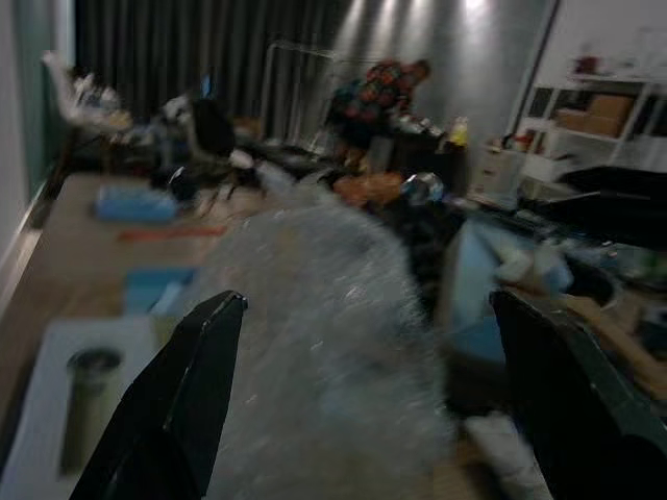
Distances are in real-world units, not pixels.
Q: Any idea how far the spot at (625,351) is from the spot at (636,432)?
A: About 381 mm.
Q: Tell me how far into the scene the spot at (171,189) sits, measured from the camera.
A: About 597 mm.
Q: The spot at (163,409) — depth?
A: About 66 mm.
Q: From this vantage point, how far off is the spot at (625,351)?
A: About 375 mm.
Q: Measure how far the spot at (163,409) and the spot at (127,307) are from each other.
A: About 336 mm.
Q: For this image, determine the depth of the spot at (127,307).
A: About 362 mm.
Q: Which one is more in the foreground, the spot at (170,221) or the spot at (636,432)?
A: The spot at (636,432).
